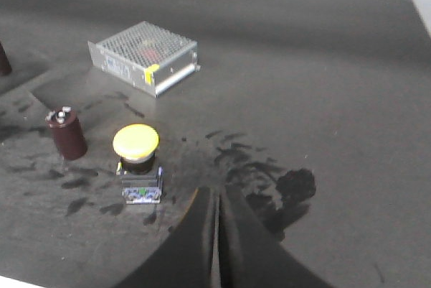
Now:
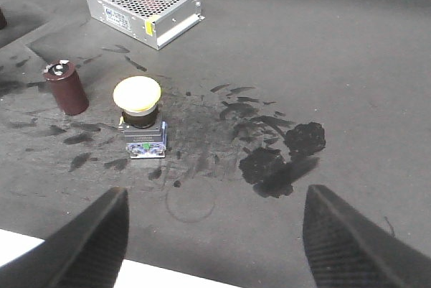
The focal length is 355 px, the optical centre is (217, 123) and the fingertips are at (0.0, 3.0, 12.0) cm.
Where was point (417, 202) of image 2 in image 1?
[405, 249]
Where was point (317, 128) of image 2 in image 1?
[307, 174]
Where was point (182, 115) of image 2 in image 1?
[177, 161]
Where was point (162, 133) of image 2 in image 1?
[158, 178]
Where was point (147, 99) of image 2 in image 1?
[145, 146]
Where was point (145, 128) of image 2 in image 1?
[142, 174]
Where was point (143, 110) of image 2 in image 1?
[141, 157]
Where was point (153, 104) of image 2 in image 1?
[150, 151]
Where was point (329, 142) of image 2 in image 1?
[319, 189]
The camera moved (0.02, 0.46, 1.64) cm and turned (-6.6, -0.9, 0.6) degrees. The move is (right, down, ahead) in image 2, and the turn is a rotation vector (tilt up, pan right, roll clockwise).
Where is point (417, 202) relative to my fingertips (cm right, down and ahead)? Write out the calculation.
In image 1: (405, 249)
Lens distortion: small
With the camera's turn undone = (405, 249) rotated by (6.6, 0.9, -0.6) degrees = (407, 203)
Disparity in x = 407 - 417 = -10 px
Pixels from centre = 407 - 217 = 190 px
Depth = (focal length * move right - pixels from centre * move ahead) / disparity = (355 * 0.02 - 190 * 1.64) / (-10) = (7.1 - 311.6) / (-10) = -304.5 / (-10) = 30.4 cm
Right of the camera ~ 16.9 cm
Down from the camera ~ 6.8 cm
Offset = (right, down, depth) - fingertips = (16.9, 6.8, 30.4) - (0.0, 3.0, 12.0) = (16.9, 3.8, 18.4) cm
If I closed now, would that point be between the fingertips? no
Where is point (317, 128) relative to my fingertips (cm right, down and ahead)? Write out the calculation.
In image 1: (307, 174)
Lens distortion: small
With the camera's turn undone = (307, 174) rotated by (6.6, 0.9, -0.6) degrees = (312, 132)
Disparity in x = 312 - 317 = -5 px, too small to triangulate
Depth ~ 36.8 cm
Right of the camera = (x - centre x) * depth / focal length = (317 - 217) * 36.8 / 355 = 10.4 cm
Down from the camera = (y - centre y) * depth / focal length = (128 - 123) * 36.8 / 355 = 0.5 cm
Offset = (right, down, depth) - fingertips = (10.4, 0.5, 36.8) - (0.0, 3.0, 12.0) = (10.4, -2.5, 24.8) cm
If I closed now, would that point be between the fingertips? no
